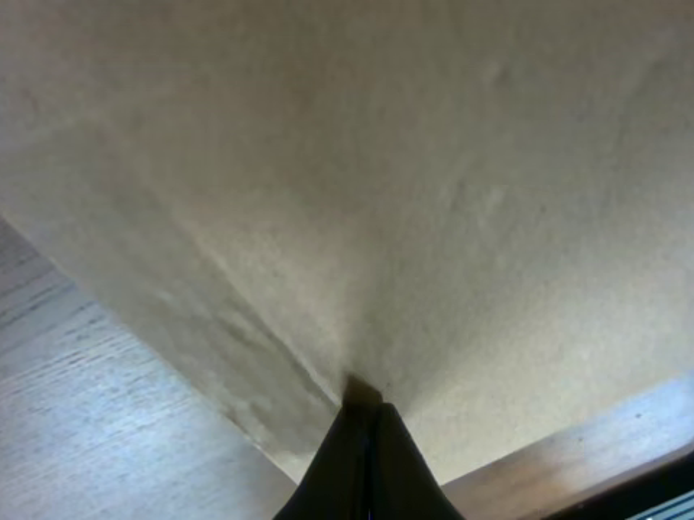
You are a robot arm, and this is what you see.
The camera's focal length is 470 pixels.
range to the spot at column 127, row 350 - 20.3 centimetres.
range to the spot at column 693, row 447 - 32.5 centimetres.
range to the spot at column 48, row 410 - 21.3 centimetres.
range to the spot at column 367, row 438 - 7.7 centimetres.
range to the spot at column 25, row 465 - 22.8 centimetres.
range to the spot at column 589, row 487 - 32.8 centimetres.
